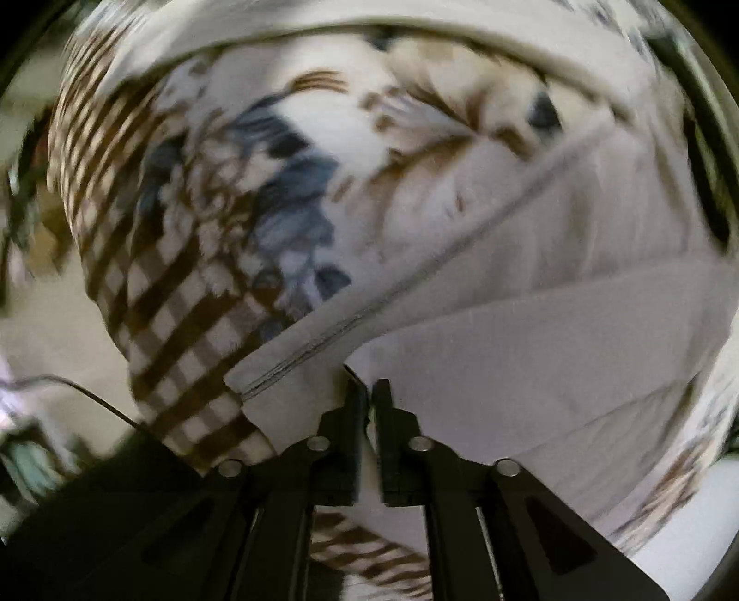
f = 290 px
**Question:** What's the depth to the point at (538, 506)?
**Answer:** 5.0 centimetres.

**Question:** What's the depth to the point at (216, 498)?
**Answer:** 5.3 centimetres.

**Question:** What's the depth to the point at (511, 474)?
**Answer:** 6.1 centimetres.

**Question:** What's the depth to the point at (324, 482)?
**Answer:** 6.7 centimetres.

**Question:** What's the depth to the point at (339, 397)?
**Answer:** 11.8 centimetres.

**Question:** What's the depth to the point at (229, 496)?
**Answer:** 5.5 centimetres.

